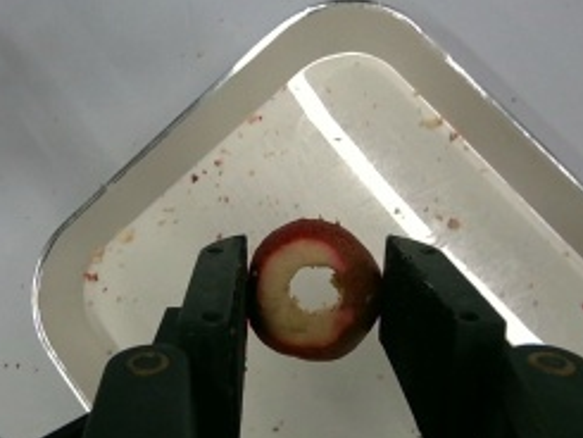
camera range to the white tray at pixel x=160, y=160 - 16.8 centimetres
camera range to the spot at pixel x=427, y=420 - 7.9 centimetres
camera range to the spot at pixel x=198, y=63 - 18.6 centimetres
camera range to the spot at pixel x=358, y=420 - 15.6 centimetres
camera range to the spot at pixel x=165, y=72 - 18.7 centimetres
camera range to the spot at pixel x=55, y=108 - 19.2 centimetres
